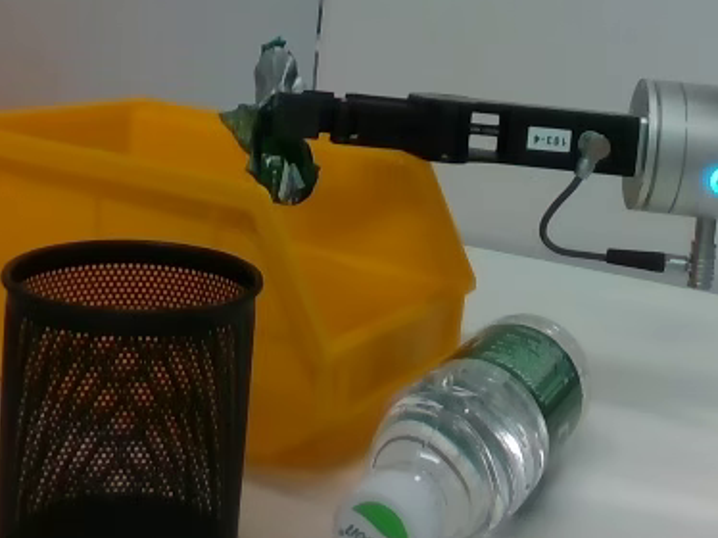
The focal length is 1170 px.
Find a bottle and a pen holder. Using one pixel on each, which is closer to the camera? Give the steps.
Bottle: pixel (461, 454), depth ≈ 40.9 cm
Pen holder: pixel (125, 427), depth ≈ 35.2 cm
Compare the depths: 35.2 < 40.9
Closer to the camera: pen holder
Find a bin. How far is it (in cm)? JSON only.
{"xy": [175, 196], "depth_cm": 47.3}
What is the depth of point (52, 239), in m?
0.512
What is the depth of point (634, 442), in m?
0.551
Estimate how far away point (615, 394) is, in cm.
60.9
